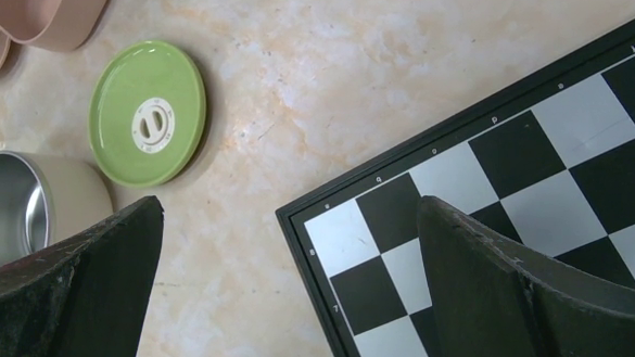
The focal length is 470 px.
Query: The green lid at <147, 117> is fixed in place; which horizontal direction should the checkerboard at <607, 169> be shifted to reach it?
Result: left
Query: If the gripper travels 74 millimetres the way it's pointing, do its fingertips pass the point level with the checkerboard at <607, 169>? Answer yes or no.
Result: yes
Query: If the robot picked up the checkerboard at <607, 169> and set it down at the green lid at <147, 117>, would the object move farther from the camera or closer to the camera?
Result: farther
